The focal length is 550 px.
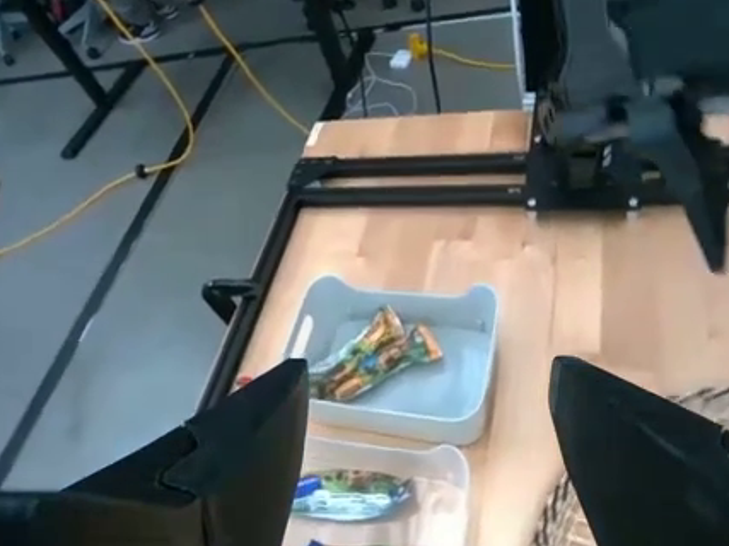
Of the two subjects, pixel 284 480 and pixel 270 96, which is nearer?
pixel 284 480

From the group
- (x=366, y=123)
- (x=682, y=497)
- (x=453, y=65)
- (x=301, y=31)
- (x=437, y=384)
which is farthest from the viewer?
(x=301, y=31)

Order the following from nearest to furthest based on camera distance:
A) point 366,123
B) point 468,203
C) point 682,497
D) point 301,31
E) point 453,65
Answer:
point 682,497 < point 468,203 < point 366,123 < point 453,65 < point 301,31

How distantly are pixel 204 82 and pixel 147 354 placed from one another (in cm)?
157.3

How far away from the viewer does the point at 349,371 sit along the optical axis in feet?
1.849

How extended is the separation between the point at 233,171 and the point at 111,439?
113.9 centimetres

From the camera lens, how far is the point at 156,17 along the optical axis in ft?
11.100

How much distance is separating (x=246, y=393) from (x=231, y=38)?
10.673 feet

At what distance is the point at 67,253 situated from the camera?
7.374 ft

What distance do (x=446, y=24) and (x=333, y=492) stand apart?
2.482 meters

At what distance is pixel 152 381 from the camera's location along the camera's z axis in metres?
1.718

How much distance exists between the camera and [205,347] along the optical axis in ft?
5.725

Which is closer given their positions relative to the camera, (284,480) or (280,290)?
(284,480)

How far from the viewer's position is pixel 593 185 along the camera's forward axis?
2.026 feet

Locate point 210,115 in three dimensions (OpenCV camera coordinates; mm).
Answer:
(-718, -736, 2586)

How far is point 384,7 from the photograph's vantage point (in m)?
2.724

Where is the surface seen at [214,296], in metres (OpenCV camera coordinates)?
(-0.188, 0.029, 0.690)

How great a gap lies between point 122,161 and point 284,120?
81.4cm

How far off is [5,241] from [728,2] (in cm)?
279.4

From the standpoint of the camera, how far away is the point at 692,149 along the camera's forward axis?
0.271 m

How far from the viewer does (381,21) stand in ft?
8.681

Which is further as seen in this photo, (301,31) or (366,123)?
(301,31)

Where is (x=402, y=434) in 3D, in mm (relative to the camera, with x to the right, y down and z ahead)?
(35, 151, 512)
